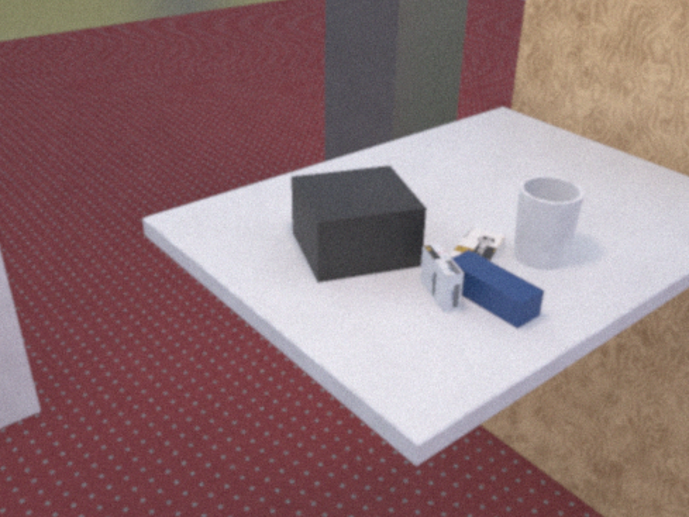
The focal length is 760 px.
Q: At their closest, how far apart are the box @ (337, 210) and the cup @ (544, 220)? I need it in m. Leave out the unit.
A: 0.125
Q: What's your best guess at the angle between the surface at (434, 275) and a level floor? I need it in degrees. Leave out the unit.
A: 90
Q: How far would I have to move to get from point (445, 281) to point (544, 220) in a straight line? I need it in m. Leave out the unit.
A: 0.166
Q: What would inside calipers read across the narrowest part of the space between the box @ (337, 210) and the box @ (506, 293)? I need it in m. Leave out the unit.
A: 0.048
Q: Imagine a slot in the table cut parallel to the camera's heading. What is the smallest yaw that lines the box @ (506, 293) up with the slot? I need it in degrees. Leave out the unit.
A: 40
